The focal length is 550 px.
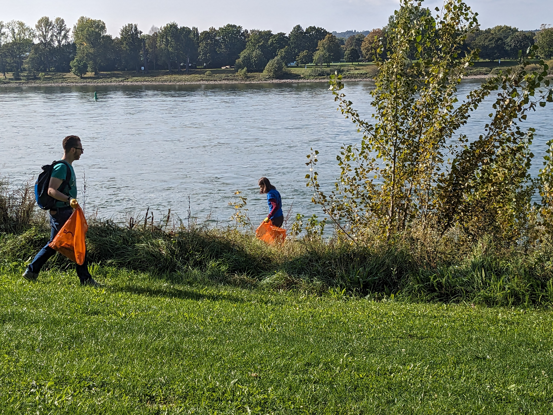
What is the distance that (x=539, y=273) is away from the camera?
762cm

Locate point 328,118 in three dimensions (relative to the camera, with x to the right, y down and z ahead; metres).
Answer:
(4.50, -7.68, 47.22)

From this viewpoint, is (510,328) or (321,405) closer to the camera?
(321,405)

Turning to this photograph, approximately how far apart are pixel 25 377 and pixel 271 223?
26.7ft

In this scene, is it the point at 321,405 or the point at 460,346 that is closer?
the point at 321,405

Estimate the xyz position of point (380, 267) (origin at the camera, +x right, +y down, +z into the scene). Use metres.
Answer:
(1.57, 0.91, 8.27)

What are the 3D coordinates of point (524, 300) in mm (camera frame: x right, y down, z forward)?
(3348, 1252, 7391)

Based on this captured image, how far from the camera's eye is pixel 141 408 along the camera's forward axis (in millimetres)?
3963

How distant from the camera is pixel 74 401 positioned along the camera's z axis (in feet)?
13.0

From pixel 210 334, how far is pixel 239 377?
1.09 meters

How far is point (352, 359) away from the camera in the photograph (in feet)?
16.3

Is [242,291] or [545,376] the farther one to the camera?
[242,291]

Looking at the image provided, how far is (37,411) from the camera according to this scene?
380cm

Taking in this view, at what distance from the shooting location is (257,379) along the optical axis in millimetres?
4484

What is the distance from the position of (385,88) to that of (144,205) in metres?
13.2

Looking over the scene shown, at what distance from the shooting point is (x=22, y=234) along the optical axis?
9164 millimetres

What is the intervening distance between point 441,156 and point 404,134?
2.07 meters

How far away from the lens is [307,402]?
416 cm

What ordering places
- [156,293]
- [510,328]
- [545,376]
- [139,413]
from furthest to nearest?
[156,293]
[510,328]
[545,376]
[139,413]

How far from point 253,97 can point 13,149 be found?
43.5m

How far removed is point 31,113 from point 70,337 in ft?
189

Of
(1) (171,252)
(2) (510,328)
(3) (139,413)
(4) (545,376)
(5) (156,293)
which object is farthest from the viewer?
(1) (171,252)

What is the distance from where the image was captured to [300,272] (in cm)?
852
